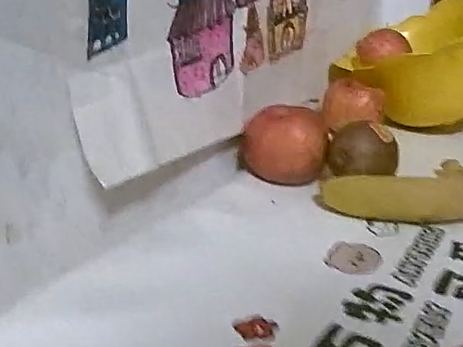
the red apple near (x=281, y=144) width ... 6 cm
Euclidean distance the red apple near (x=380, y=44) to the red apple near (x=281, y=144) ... 25 cm
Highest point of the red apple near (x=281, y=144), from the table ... 5 cm
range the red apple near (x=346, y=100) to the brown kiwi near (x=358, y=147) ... 14 cm
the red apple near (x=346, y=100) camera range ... 58 cm
